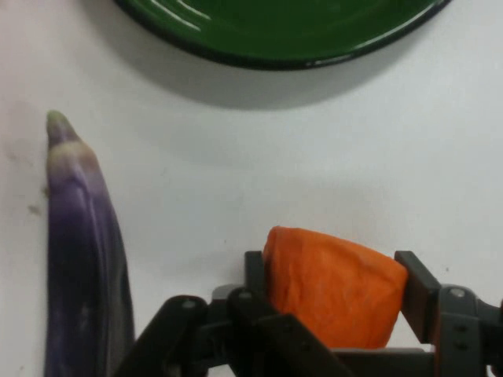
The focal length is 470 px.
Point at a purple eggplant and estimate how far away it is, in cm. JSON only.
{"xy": [82, 251], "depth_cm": 21.9}
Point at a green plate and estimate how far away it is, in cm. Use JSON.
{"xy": [283, 32], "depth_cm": 26.0}
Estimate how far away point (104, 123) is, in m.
0.261
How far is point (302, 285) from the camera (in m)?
0.155
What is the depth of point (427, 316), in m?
0.146
